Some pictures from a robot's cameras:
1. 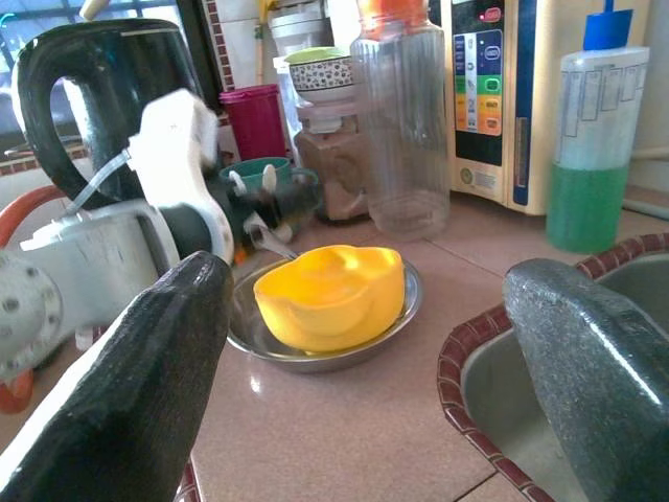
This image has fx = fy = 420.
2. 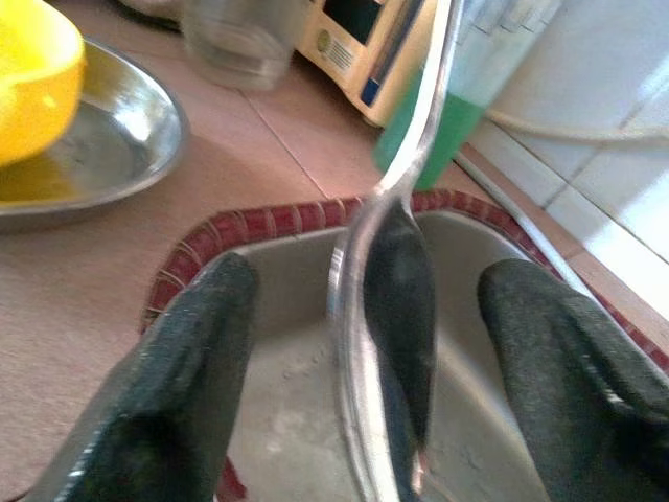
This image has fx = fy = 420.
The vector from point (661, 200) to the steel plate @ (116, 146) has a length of 44 cm.
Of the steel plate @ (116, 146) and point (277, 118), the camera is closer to the steel plate @ (116, 146).
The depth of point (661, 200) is 37 cm.
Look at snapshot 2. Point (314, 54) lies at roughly 40 cm from the camera.
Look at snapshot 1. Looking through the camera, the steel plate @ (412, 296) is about 33 cm away.
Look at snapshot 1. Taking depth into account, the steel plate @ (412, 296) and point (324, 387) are 10 cm apart.
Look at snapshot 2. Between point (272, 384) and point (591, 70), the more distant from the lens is point (591, 70).
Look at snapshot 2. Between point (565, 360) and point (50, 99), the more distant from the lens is point (50, 99).
